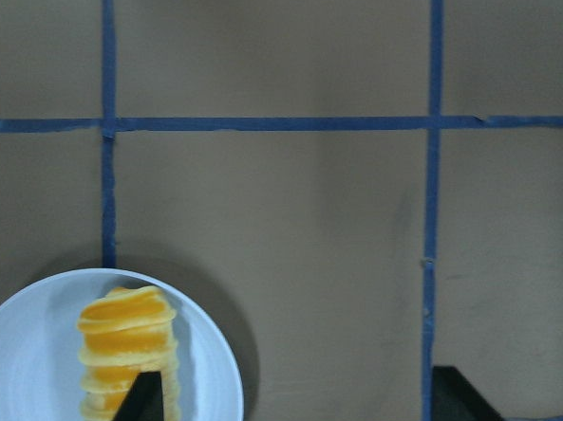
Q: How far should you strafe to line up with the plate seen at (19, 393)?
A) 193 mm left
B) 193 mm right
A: A
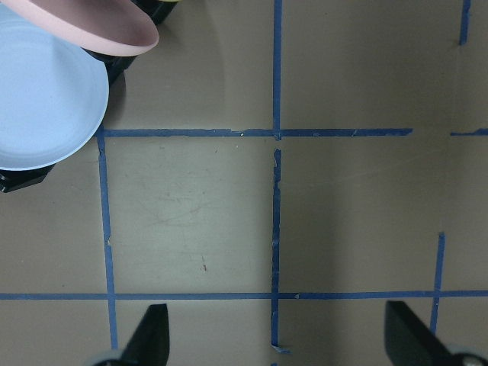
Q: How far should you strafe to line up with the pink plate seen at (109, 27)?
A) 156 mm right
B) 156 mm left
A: B
